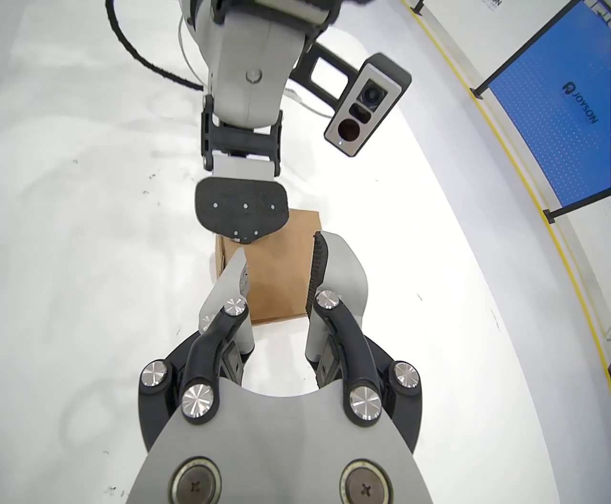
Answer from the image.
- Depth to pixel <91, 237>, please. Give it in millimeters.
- It's roughly 210 millimeters from the lens.
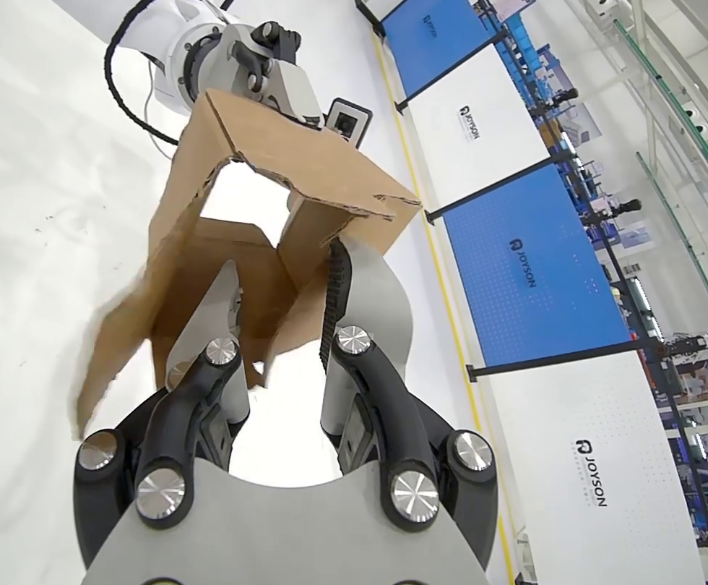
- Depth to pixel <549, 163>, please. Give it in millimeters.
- It's roughly 2591 millimeters from the lens.
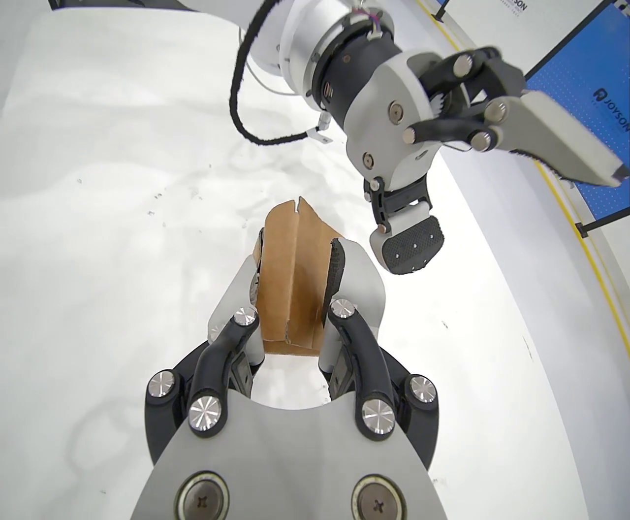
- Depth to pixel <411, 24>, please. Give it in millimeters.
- It's roughly 2032 millimeters from the lens.
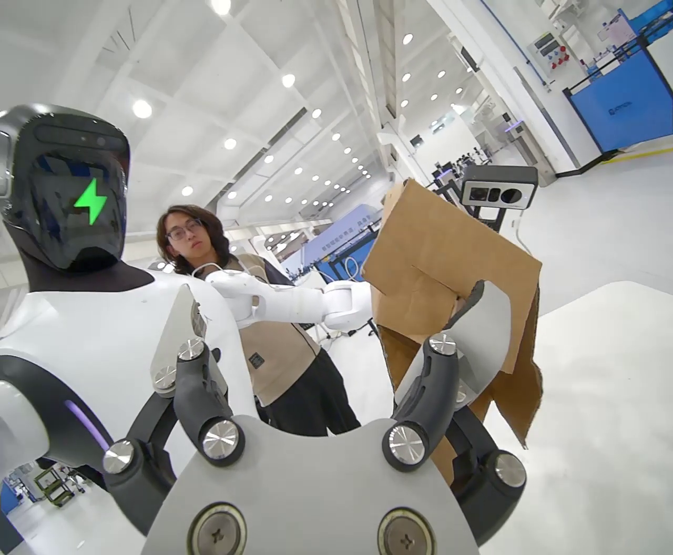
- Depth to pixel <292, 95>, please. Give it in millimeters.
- It's roughly 3715 millimeters from the lens.
